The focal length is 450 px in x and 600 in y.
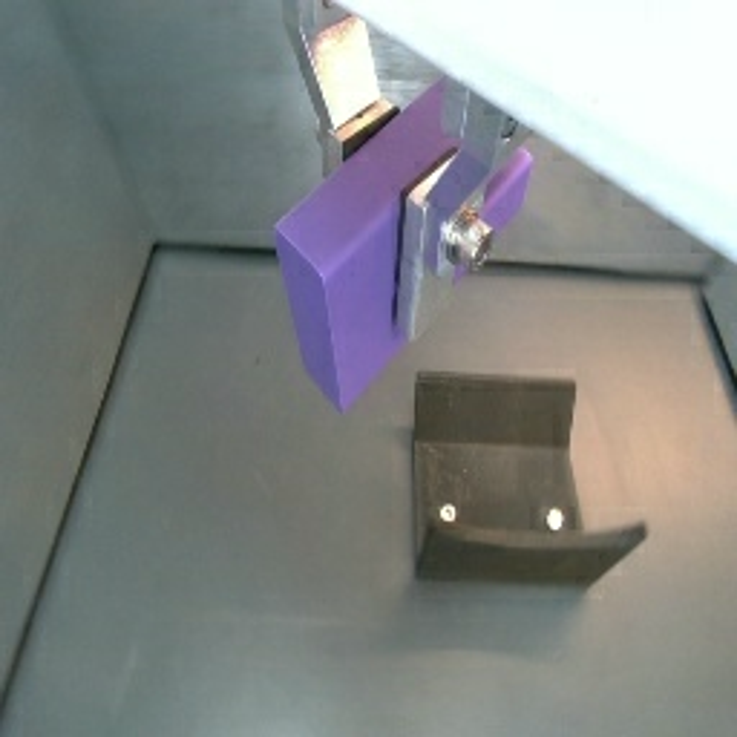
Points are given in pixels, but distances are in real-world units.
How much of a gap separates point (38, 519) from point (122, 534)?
5.3cm

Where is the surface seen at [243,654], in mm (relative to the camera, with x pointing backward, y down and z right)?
(-286, 136, -74)

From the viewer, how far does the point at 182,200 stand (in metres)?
0.426

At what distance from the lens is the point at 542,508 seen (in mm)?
324

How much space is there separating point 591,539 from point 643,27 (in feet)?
0.800

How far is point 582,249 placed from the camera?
42.7cm

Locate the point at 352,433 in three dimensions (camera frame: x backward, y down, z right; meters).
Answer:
(-0.356, 0.036, -0.006)

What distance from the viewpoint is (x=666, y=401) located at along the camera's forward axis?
0.373m

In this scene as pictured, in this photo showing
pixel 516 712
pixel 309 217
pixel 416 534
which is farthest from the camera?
pixel 416 534

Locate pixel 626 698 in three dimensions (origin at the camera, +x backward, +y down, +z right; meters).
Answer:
(-0.278, 0.153, 0.166)

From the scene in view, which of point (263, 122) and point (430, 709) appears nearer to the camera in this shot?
point (430, 709)

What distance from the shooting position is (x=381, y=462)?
13.63 inches

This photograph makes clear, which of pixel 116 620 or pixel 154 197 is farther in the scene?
pixel 154 197

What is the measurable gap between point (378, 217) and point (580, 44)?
64 mm

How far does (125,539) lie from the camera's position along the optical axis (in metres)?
0.316

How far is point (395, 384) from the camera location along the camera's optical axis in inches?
14.83

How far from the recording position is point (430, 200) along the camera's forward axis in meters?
0.119

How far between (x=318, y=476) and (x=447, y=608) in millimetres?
115

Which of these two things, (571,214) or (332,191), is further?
(571,214)

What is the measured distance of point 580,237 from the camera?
0.425 meters

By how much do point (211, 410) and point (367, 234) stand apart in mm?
275

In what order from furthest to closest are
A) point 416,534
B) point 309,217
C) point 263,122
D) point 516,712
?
point 263,122 → point 416,534 → point 516,712 → point 309,217

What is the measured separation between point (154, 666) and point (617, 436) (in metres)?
0.359
